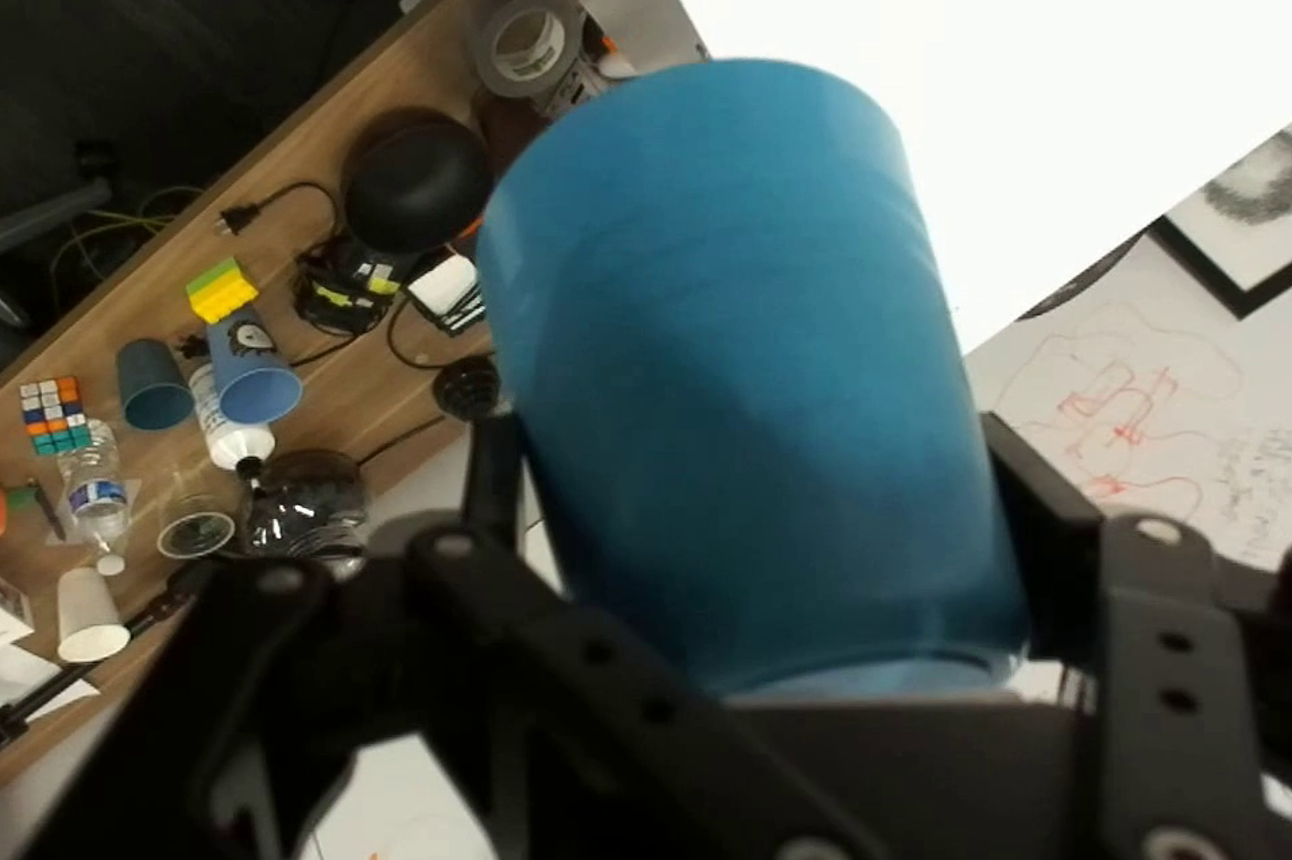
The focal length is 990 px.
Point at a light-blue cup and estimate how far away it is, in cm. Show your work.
Location: (719, 317)
Edges: (532, 458), (956, 342)
Apparent size = √((956 − 532)² + (458 − 342)²) = 440 px
Real size ≈ 6.4 cm
Distance = focal length × real size ÷ apparent size = 990 × 6.4 ÷ 440 = 14.4 cm
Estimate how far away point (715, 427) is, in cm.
12.8
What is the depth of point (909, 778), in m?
0.085
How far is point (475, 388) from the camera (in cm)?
121.6
